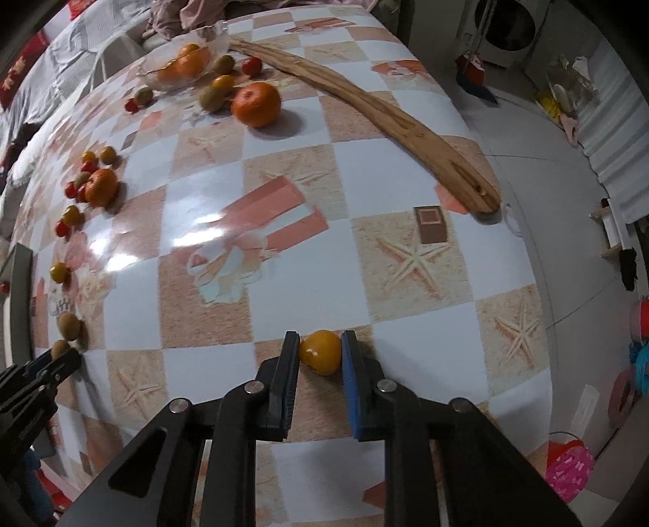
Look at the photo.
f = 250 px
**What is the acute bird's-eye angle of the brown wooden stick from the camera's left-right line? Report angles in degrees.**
48°

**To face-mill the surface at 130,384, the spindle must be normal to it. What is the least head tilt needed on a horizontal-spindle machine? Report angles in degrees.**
90°

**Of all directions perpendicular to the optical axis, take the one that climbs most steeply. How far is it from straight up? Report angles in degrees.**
74°

